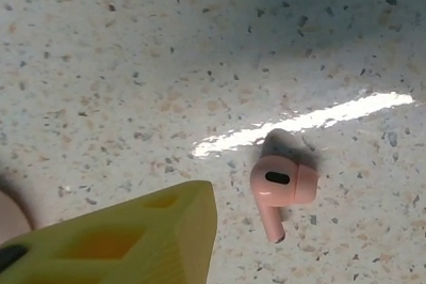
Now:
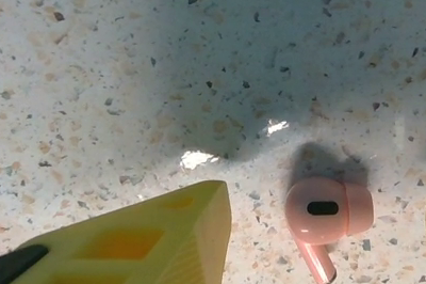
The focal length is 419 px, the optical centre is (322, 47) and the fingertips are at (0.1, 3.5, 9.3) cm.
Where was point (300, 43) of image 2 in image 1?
[279, 52]
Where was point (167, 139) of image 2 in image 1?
[173, 109]
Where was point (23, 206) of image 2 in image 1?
[62, 144]
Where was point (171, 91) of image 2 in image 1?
[182, 73]
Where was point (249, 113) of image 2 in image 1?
[235, 99]
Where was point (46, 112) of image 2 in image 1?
[90, 75]
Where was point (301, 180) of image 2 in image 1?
[266, 155]
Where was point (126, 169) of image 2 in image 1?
[140, 127]
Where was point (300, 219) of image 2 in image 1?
[260, 183]
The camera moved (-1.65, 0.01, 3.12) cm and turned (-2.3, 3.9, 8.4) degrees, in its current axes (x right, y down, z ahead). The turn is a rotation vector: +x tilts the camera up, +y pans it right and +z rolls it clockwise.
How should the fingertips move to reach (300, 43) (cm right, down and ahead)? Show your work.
Same point in image 1: (279, 52)
Lens distortion: small
With the camera's turn undone = (279, 52) rotated by (2.3, -3.9, -8.4) degrees = (250, 44)
Shift in x = 250 - 300 = -50 px
Pixels from centre = 250 - 322 = -72 px
Depth = (focal length * move right - pixels from centre * move ahead) / shift = (419 * (-1.65) - (-72) * 3.12) / (-50) = (-691.35 - (-224.64)) / (-50) = -466.71 / (-50) = 9.3 cm
Right of the camera = (x - centre x) * depth / focal length = (300 - 322) * 9.3 / 419 = -0.5 cm
Down from the camera = (y - centre y) * depth / focal length = (43 - 47) * 9.3 / 419 = -0.1 cm
Offset = (right, down, depth) - fingertips = (-0.5, -0.1, 9.3) - (0.1, 3.5, 9.3) = (-0.6, -3.6, 0.0) cm
Between the fingers? no
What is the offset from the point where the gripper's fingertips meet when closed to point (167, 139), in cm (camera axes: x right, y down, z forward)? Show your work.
Same point in image 1: (173, 109)
Lens distortion: small
With the camera's turn undone = (173, 109) rotated by (2.3, -3.9, -8.4) degrees = (151, 117)
Shift in y = 117 - 139 = -22 px
Pixels from centre = 117 - 47 = 70 px
Depth = (focal length * move down - pixels from centre * move ahead) / shift = (419 * 0.01 - 70 * 3.12) / (-22) = (4.19 - 218.4) / (-22) = -214.21 / (-22) = 9.7 cm
Right of the camera = (x - centre x) * depth / focal length = (167 - 322) * 9.7 / 419 = -3.6 cm
Down from the camera = (y - centre y) * depth / focal length = (139 - 47) * 9.7 / 419 = 2.1 cm
Offset = (right, down, depth) - fingertips = (-3.6, 2.1, 9.7) - (0.1, 3.5, 9.3) = (-3.7, -1.4, 0.4) cm
Between the fingers? maybe
